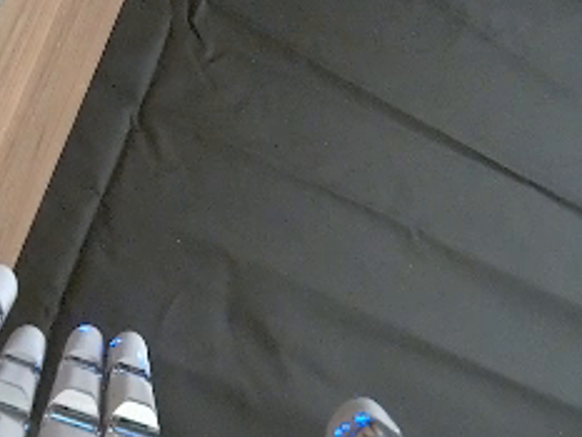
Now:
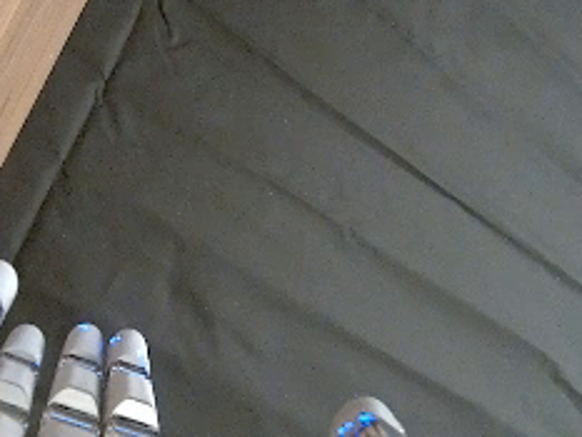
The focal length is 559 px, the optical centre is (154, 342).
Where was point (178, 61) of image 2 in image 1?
[215, 74]
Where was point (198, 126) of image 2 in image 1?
[242, 139]
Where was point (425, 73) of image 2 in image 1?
[485, 53]
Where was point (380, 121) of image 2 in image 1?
[440, 109]
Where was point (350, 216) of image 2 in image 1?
[417, 215]
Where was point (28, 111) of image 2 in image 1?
[62, 146]
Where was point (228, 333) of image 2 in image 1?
[295, 357]
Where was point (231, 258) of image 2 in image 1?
[290, 276]
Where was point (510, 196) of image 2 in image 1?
out of view
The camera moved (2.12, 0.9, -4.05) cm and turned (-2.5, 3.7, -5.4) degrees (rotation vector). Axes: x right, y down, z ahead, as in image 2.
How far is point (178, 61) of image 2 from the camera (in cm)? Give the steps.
In image 1: (215, 74)
Lens distortion: small, but non-square pixels can throw off triangulation
Depth: about 54.5 cm
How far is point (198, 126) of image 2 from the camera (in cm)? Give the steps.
In image 1: (242, 139)
Lens distortion: small, but non-square pixels can throw off triangulation
Depth: about 55.2 cm
